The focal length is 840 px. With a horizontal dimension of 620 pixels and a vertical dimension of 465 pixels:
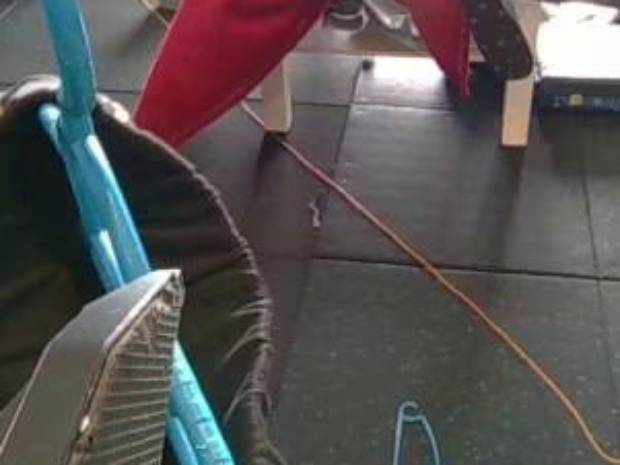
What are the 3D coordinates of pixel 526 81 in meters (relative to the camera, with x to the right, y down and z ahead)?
(0.369, -0.256, 1.397)

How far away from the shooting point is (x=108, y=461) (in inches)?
3.27

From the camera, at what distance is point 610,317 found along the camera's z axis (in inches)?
47.93

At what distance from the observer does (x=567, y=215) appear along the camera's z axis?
4.509 feet

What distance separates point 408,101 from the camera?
5.364 feet

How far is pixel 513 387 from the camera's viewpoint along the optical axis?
113.4 centimetres

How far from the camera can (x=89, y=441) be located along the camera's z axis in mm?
78

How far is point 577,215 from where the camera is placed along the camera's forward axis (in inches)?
54.07

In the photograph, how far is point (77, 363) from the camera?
0.087 meters

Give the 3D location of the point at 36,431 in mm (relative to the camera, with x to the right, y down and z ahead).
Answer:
(-25, 18, 80)

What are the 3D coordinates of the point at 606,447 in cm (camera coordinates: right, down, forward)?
(37.9, 27.4, 106.2)

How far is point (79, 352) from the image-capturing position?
89 mm
